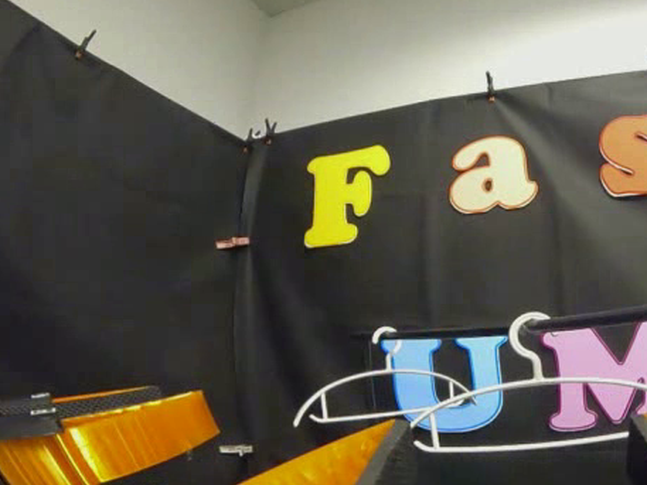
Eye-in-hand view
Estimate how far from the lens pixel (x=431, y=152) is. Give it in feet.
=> 4.0
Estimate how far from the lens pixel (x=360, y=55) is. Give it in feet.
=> 6.5
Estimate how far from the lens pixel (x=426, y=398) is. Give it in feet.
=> 3.4
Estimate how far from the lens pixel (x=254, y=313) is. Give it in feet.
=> 4.3
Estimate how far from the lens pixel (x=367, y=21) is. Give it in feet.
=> 6.7
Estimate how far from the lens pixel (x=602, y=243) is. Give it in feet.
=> 3.0
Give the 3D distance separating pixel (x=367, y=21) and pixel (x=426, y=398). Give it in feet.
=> 6.4
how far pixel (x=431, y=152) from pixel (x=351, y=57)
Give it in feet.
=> 3.5
